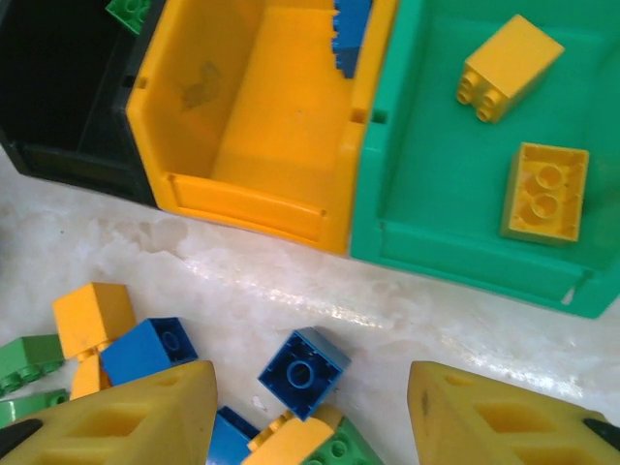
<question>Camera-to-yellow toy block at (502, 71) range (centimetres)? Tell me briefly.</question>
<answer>About 20.0 cm from the camera.</answer>
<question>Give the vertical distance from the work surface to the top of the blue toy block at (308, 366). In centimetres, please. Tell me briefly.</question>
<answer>Its top is 4.2 cm up.</answer>
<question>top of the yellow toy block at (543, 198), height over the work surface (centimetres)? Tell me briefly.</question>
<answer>It reaches 2.8 cm.</answer>
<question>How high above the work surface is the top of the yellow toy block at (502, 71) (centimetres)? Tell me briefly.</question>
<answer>Its top is 3.7 cm up.</answer>
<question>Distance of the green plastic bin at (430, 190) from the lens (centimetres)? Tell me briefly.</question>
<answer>Looks like 22.8 cm.</answer>
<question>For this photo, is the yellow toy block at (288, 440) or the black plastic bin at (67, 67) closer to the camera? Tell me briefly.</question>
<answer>The yellow toy block is closer to the camera.</answer>
